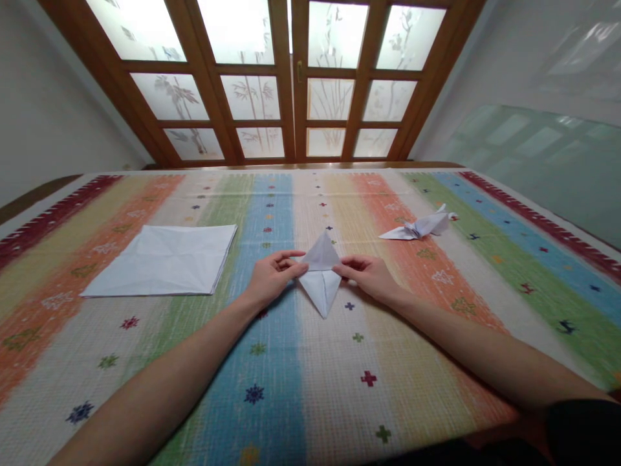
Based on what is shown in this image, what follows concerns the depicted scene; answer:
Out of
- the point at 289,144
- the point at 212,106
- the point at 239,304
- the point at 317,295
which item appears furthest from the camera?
the point at 289,144

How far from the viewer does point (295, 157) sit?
216.8 cm

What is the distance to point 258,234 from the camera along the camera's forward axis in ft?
1.529

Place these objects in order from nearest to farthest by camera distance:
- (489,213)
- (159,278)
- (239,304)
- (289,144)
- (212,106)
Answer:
(239,304)
(159,278)
(489,213)
(212,106)
(289,144)

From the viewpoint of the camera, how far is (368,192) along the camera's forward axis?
24.44 inches

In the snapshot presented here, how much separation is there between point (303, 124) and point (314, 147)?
277 millimetres

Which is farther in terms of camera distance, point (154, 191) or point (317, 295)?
point (154, 191)

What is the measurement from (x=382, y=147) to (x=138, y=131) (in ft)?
7.350

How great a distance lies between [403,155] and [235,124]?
1.716 meters

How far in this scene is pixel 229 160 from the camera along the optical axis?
209.8cm

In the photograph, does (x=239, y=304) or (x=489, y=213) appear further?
(x=489, y=213)

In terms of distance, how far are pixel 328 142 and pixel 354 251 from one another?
201.1 centimetres

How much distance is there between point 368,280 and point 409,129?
228.9cm

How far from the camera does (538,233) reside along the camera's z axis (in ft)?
1.668

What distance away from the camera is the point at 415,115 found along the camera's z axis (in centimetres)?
179.0

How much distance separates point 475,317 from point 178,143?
8.056 ft

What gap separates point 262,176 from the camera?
2.257 ft

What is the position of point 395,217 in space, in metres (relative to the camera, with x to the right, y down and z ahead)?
(0.224, -0.055, 0.530)

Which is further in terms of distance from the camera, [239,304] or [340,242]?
[340,242]

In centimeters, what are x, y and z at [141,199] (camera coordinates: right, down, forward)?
(-47.2, -12.4, 56.9)

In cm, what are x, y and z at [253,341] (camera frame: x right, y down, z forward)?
(-8.3, 21.2, 29.4)

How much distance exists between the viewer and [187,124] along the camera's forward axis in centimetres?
171.0

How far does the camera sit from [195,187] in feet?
2.041
